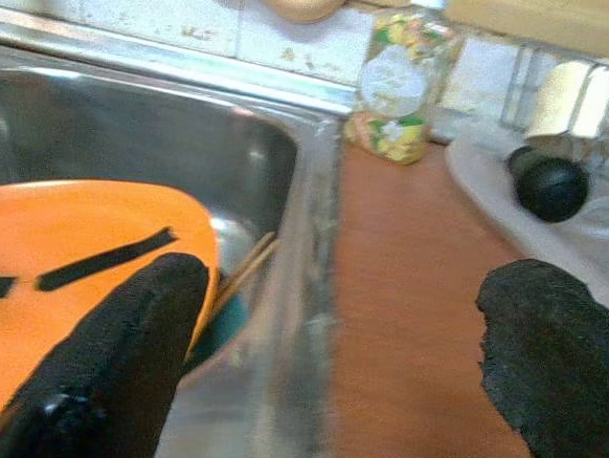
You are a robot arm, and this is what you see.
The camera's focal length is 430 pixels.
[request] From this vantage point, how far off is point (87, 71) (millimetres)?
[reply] 458 millimetres
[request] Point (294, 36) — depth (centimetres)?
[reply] 49.1 centimetres
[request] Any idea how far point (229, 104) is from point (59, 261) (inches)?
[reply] 9.1 inches
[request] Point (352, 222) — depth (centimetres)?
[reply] 29.0 centimetres
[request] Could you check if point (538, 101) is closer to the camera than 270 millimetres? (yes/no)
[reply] no
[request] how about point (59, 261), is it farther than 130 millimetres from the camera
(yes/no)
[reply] yes
